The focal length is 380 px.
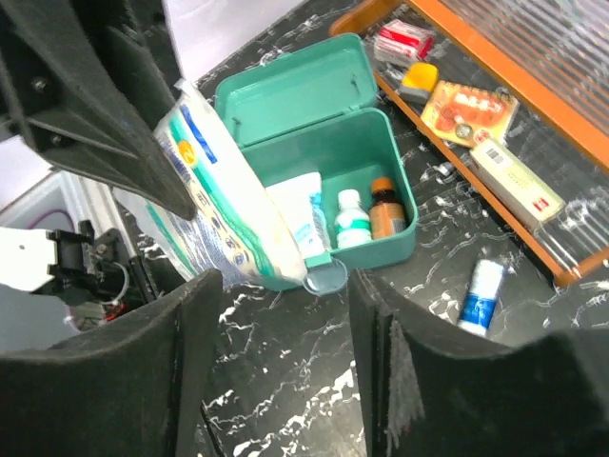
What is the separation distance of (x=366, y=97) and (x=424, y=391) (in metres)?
0.440

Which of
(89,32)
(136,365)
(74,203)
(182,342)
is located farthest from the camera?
(74,203)

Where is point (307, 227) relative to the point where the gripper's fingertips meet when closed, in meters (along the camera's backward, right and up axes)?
(-0.327, 0.011, 0.023)

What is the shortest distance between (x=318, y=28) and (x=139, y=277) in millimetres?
514

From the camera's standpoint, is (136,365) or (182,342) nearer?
(136,365)

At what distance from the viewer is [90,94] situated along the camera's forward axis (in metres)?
0.144

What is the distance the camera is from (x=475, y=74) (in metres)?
0.532

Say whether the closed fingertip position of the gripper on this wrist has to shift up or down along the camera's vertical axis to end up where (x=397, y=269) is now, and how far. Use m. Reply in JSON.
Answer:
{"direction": "down", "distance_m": 0.032}

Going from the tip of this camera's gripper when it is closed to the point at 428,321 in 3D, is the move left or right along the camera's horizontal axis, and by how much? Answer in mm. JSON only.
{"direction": "right", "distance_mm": 37}

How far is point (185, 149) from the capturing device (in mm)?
151

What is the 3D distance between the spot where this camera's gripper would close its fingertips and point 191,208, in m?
0.059

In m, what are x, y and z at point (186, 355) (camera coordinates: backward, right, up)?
(-0.101, -0.032, -0.033)

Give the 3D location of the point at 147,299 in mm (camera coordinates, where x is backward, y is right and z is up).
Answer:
(-572, -241, -103)

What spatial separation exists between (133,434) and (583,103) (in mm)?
460

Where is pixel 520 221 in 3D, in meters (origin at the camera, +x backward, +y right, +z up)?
(-0.434, 0.252, 0.012)

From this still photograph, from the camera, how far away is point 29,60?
0.145 meters

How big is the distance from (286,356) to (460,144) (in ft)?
1.185

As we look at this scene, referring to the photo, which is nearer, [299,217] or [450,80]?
[299,217]

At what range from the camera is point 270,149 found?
0.462 m

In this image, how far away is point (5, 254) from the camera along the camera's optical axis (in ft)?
1.367

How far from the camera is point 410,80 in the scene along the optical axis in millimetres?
531

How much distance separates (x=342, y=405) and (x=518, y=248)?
28.3 centimetres

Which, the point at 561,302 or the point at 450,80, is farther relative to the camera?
the point at 450,80

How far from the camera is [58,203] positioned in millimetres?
704

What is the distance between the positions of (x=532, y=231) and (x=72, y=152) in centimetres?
45.1

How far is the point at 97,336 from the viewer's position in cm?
7.8

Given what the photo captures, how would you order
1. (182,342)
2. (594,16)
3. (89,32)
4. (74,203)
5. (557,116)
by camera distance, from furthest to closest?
1. (74,203)
2. (594,16)
3. (557,116)
4. (89,32)
5. (182,342)
